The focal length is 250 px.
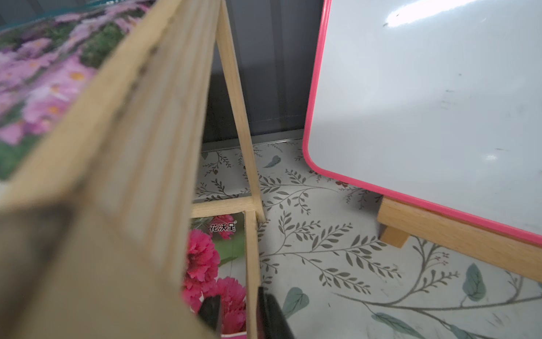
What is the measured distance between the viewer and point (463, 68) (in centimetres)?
18.4

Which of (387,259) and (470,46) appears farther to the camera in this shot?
(387,259)

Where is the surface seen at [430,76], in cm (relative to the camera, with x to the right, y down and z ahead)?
(11.5, -6.4, 19.2)

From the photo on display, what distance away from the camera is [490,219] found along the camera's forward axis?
20.3 cm

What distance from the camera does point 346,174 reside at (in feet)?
0.800

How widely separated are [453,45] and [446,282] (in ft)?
0.583

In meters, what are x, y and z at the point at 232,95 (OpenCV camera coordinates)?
(-0.031, -0.055, 0.191)

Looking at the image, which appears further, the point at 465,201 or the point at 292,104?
the point at 292,104

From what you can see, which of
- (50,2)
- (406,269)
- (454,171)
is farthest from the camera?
(50,2)

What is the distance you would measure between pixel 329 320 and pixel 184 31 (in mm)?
227

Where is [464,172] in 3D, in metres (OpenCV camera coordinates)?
(0.141, 0.002, 0.200)

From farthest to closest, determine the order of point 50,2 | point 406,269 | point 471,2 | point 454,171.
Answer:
point 50,2, point 406,269, point 454,171, point 471,2

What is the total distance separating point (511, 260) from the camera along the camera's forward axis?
18.9cm

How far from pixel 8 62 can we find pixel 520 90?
0.904ft

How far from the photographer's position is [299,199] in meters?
0.300

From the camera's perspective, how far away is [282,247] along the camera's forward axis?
0.860 ft

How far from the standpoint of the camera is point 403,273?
238 mm

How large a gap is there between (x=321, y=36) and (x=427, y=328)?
0.775 ft

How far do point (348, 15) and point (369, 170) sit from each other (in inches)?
4.83

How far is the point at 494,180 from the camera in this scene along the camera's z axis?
7.64 inches

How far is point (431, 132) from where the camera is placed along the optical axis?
201mm

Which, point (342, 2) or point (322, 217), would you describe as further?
point (322, 217)

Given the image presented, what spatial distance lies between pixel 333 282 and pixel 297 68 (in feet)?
0.854
